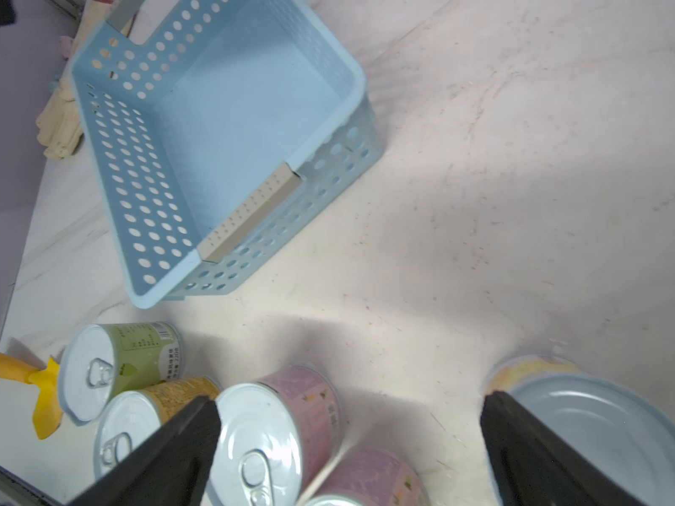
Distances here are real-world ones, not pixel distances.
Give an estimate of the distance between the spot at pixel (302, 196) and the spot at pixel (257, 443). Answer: It's about 0.150 metres.
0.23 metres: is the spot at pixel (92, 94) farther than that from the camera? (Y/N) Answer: Y.
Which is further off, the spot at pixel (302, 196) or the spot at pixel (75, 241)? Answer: The spot at pixel (75, 241) lies farther out.
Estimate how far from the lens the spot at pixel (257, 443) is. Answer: Its depth is about 0.176 metres.
